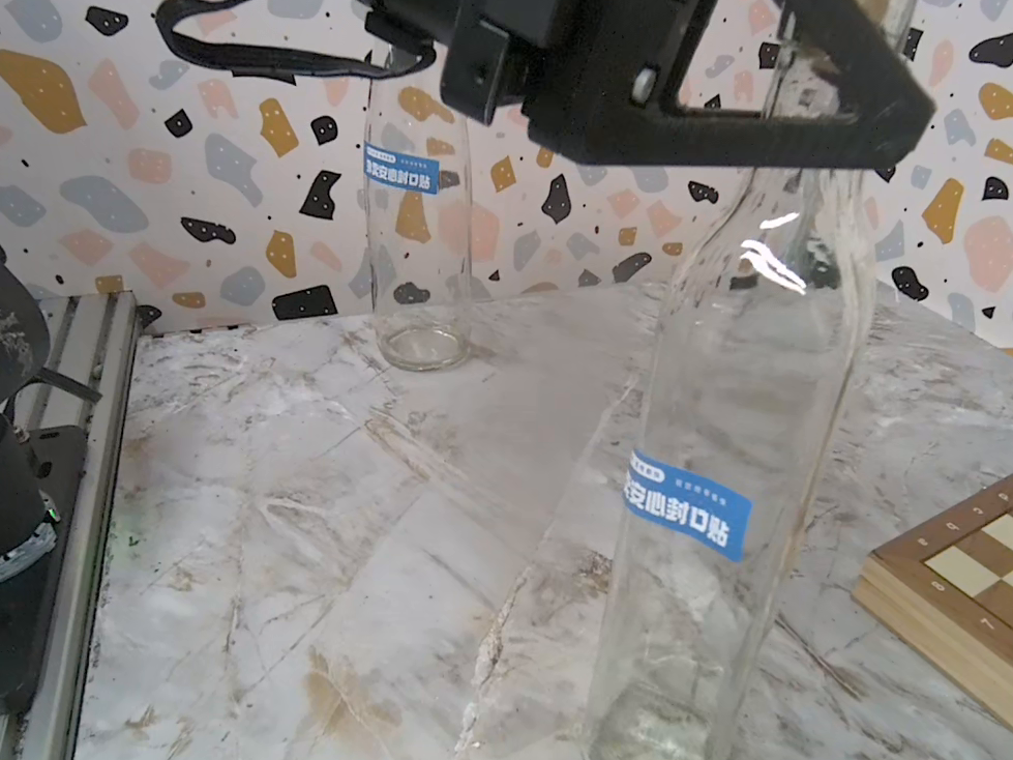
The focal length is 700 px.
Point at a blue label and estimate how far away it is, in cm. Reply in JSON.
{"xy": [404, 171], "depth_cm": 44.9}
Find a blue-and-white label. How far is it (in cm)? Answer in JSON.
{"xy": [673, 499], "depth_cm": 21.5}
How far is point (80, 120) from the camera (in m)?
0.539
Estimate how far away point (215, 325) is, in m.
0.651
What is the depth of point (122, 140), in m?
0.554
